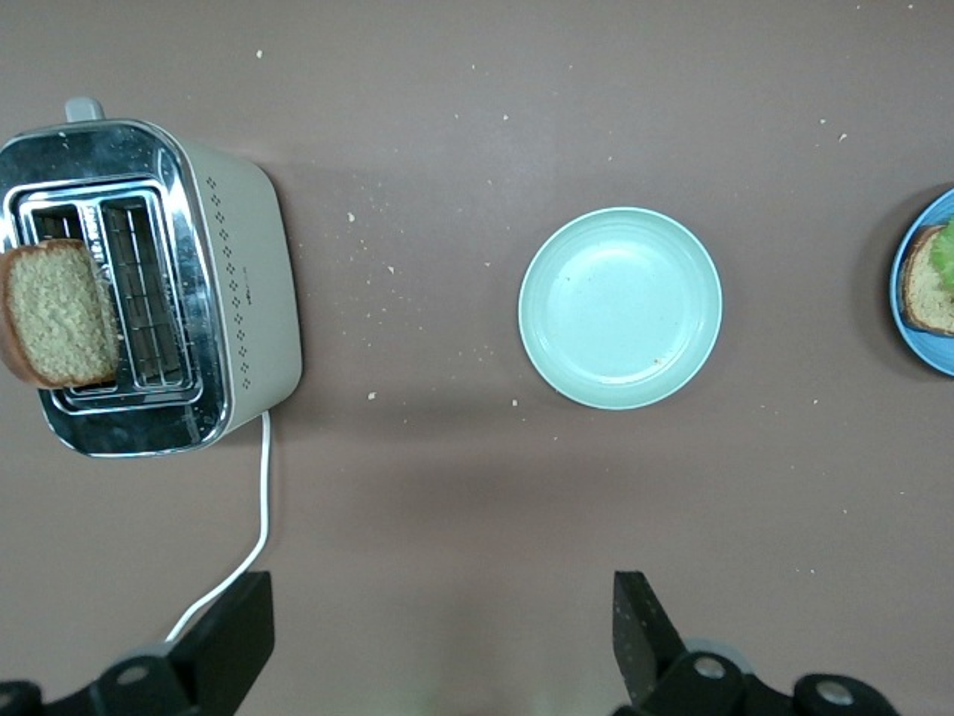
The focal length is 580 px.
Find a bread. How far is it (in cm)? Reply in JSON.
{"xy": [57, 321], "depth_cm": 40.7}
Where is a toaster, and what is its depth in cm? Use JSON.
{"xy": [176, 220], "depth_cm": 41.1}
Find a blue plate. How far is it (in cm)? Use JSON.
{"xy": [620, 294], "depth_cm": 57.8}
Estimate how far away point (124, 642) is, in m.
0.681
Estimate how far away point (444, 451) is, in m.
0.622
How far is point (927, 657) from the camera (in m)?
0.639
